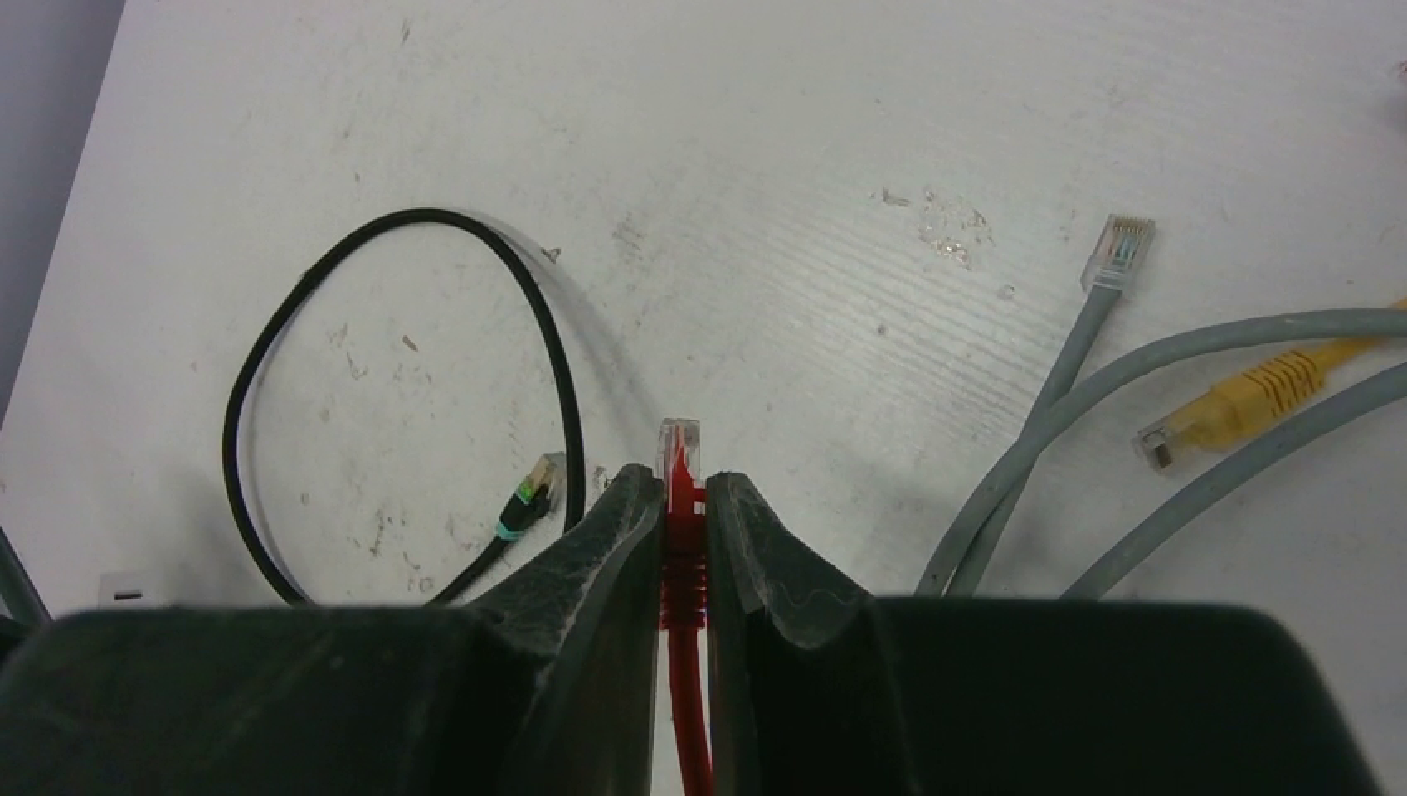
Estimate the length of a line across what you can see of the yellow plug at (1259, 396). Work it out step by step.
Actual size: about 1.5 cm
Endpoints: (1248, 371), (1273, 425)
Size in pixels = sqrt((1273 - 1248)^2 + (425 - 371)^2) = 60 px
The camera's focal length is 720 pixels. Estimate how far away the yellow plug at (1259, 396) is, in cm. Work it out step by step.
Depth = focal length * actual size / size in pixels = 720 * 1.5 / 60 = 18.0 cm
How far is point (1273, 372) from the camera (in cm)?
17.4
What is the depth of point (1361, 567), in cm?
17.1
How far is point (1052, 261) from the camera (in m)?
0.21
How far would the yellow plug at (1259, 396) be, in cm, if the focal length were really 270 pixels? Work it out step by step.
Depth = focal length * actual size / size in pixels = 270 * 1.5 / 60 = 6.8 cm
